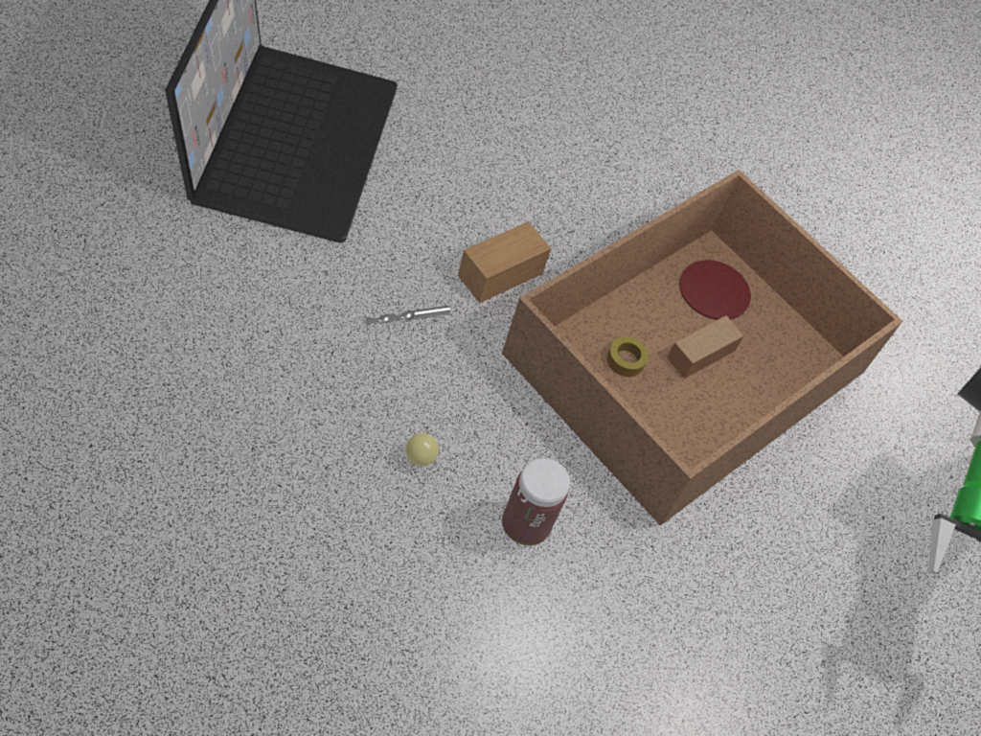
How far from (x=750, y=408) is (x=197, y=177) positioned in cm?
78.2

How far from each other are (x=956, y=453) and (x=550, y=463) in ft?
1.970

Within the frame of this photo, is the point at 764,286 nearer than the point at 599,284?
No

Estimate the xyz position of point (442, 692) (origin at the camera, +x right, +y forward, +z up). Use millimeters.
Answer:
(-52, 1367, -349)

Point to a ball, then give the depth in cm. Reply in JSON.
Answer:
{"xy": [422, 449], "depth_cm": 148.5}

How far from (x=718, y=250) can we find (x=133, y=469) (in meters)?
0.852

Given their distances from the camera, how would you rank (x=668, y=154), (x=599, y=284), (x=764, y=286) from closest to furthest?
(x=599, y=284) < (x=764, y=286) < (x=668, y=154)

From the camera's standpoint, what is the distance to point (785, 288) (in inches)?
68.77

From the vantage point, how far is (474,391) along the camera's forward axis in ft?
5.210

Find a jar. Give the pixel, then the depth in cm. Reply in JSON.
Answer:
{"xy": [536, 501], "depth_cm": 139.4}

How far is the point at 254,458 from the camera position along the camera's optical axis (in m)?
1.482

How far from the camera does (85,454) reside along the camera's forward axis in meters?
1.447

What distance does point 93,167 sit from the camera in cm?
167.8

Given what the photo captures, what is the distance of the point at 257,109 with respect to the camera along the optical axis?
5.800 ft

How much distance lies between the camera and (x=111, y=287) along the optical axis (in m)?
1.578

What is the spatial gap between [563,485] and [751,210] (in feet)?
1.784

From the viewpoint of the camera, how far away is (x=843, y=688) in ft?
4.766

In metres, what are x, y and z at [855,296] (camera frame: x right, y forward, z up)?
(0.474, 1.652, 0.093)

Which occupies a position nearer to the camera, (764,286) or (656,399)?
(656,399)
